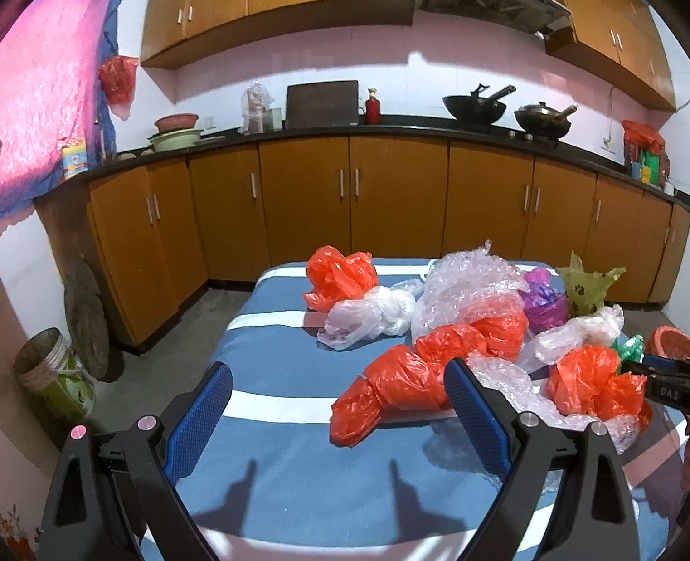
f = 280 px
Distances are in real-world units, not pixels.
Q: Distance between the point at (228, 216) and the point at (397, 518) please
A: about 124.8 cm
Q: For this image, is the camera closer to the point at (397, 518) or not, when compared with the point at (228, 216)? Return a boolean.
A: true
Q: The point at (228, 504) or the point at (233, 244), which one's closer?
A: the point at (228, 504)
